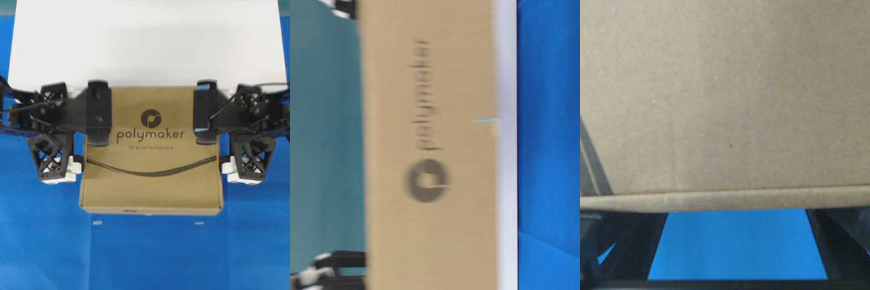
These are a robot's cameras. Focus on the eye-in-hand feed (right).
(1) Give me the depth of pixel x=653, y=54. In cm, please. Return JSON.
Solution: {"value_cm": 8.4}
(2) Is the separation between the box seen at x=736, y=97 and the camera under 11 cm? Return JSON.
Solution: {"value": true}
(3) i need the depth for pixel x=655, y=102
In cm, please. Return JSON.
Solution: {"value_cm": 8.9}
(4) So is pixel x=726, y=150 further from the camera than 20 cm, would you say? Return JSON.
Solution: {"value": false}
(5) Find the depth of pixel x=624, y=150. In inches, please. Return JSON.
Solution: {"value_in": 3.7}
